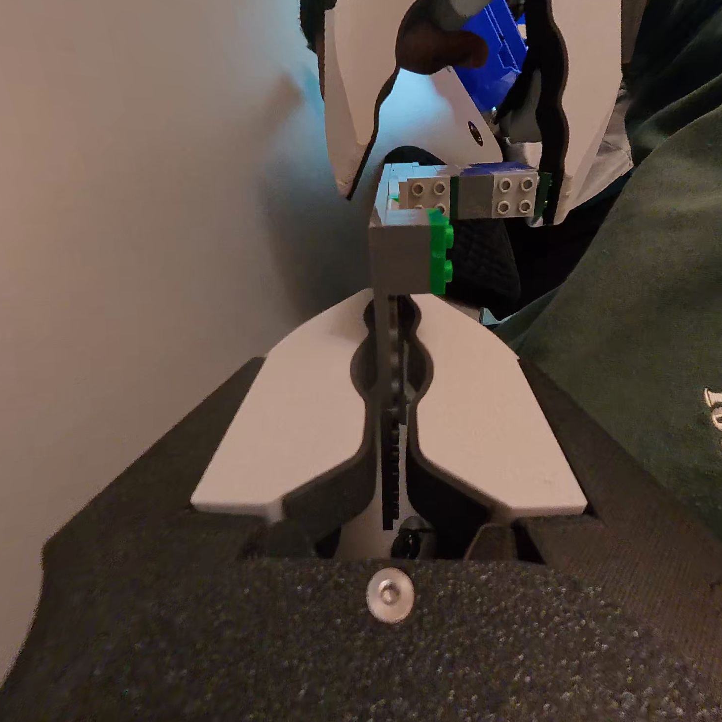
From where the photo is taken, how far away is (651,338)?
0.179 metres

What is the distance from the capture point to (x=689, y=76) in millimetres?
256

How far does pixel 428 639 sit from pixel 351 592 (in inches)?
0.41

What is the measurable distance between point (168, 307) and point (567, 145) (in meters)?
0.156

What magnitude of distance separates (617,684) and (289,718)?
3.4cm

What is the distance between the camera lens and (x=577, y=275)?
0.219 m

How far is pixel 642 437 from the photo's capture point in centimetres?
16.4

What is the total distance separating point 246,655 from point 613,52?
0.185 meters

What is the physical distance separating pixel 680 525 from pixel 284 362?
0.080m

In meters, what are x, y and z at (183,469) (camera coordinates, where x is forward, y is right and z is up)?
(0.073, -0.030, -0.017)

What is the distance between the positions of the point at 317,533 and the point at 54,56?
18.6 cm

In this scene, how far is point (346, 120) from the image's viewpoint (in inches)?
4.93

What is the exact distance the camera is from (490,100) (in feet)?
1.756

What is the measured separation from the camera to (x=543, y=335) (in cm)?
21.6

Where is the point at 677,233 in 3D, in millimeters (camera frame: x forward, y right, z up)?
(186, 165, 67)

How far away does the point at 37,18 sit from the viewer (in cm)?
14.2

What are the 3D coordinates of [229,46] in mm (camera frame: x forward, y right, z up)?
(206, -71, 173)

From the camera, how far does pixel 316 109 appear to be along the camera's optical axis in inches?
9.68
